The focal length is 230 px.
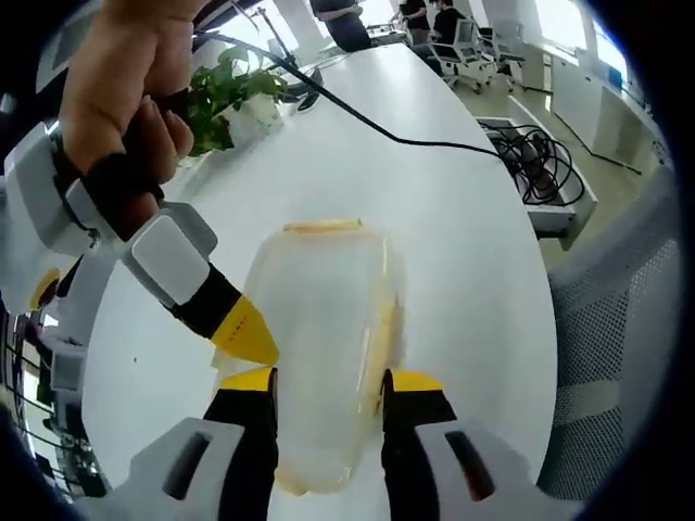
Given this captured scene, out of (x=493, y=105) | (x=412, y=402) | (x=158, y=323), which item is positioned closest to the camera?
(x=412, y=402)

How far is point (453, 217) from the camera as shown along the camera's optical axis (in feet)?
0.714

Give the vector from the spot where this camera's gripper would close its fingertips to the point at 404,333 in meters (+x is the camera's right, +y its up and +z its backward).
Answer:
(0.054, -0.009, -0.056)

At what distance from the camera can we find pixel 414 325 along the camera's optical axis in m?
0.181

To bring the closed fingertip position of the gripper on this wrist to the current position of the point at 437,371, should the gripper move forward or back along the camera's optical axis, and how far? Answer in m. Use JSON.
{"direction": "forward", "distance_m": 0.031}

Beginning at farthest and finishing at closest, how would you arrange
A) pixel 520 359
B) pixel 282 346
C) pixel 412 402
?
pixel 282 346 > pixel 520 359 > pixel 412 402

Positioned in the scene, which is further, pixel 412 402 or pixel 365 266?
pixel 365 266

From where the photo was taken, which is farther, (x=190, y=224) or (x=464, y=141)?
(x=464, y=141)

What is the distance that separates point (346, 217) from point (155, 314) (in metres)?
0.390

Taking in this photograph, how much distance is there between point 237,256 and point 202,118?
14.32 inches

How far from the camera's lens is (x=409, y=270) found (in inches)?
8.15

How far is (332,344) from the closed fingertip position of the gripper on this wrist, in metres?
0.076

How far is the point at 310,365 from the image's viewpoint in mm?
193

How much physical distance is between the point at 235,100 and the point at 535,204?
0.672m

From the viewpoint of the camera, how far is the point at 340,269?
0.765 feet

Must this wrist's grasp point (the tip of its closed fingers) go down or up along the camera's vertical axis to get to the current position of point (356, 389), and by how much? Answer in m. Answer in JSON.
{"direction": "down", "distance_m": 0.054}

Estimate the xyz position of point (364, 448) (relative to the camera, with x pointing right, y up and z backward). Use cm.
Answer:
(1.8, -15.0, -14.0)

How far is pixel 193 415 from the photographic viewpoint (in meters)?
0.196

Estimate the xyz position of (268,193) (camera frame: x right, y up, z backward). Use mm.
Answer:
(-120, 112, -353)

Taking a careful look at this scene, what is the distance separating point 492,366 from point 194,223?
0.695ft

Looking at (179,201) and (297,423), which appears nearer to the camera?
(297,423)

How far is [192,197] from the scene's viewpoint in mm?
504

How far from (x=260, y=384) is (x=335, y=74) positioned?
3.379 feet

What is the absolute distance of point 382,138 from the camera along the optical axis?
0.331m

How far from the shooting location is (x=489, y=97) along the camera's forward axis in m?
1.526

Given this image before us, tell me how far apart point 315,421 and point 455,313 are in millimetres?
151

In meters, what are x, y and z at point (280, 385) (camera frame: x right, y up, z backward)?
(-0.058, -0.117, -0.191)
